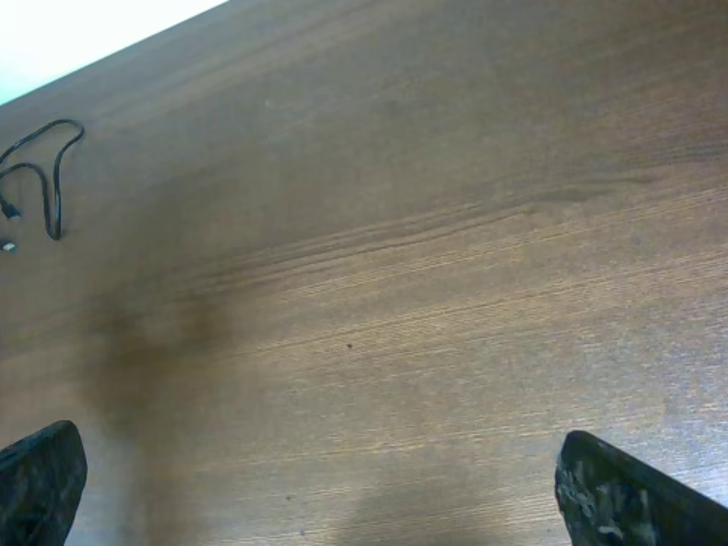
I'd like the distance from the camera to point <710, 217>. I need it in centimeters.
40.9
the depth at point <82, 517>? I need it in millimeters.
475
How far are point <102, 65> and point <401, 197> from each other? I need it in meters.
0.525
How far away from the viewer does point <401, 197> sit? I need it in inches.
19.3
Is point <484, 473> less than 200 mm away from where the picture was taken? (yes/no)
no
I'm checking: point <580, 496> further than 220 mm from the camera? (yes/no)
no
